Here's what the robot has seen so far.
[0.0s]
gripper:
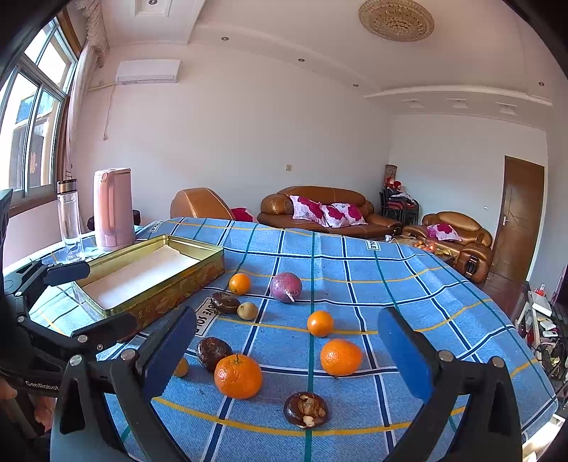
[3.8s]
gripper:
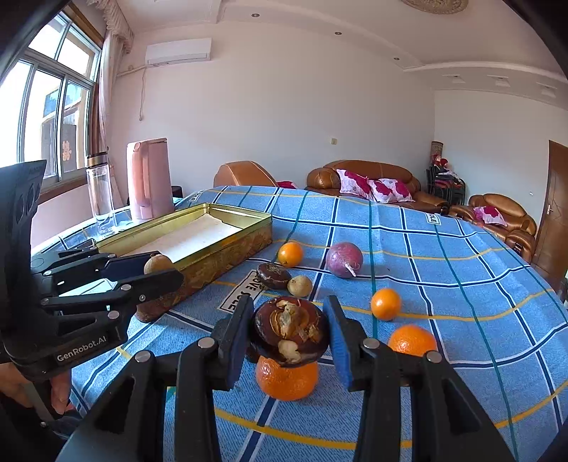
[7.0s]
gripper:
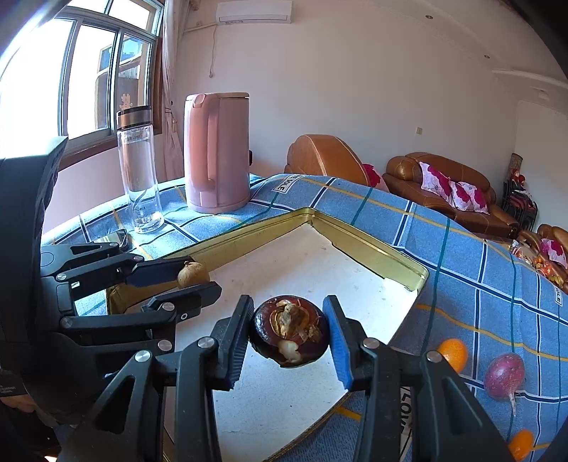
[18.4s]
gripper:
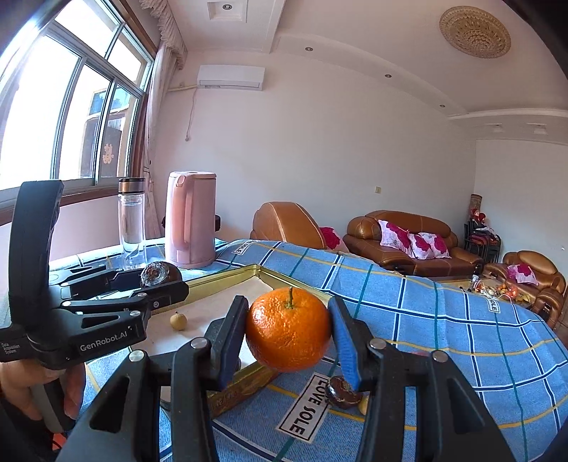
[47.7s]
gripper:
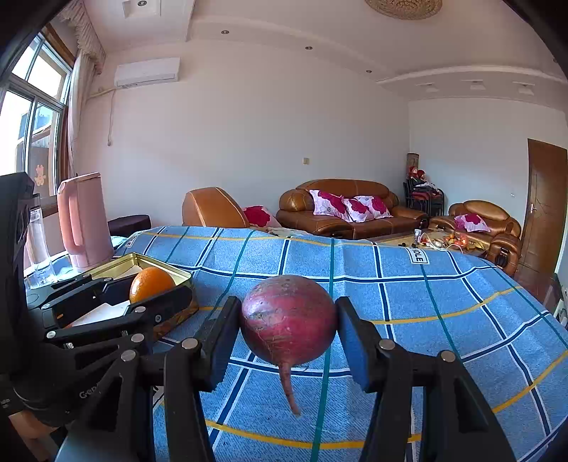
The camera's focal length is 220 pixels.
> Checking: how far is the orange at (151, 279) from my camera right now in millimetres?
130
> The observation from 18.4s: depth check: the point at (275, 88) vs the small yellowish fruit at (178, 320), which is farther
point at (275, 88)
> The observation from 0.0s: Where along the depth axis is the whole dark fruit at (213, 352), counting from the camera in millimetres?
200
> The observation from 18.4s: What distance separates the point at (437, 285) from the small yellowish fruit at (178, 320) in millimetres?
481
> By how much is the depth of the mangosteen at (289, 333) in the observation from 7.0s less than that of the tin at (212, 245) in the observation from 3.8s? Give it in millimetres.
180
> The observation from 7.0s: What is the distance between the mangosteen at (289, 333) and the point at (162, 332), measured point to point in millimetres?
65
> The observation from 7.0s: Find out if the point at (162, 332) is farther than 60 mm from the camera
yes
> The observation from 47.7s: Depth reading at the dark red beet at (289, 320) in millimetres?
91
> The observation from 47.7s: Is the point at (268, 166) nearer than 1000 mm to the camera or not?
no
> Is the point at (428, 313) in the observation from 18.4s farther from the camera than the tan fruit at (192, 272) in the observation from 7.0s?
yes
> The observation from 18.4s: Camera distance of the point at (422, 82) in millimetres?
1985
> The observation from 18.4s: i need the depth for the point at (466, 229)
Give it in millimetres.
2884
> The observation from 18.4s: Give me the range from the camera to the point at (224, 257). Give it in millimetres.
531
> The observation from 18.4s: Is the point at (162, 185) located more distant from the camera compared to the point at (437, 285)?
yes
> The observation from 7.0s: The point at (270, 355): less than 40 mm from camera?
no
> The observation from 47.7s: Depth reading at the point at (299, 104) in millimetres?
2489
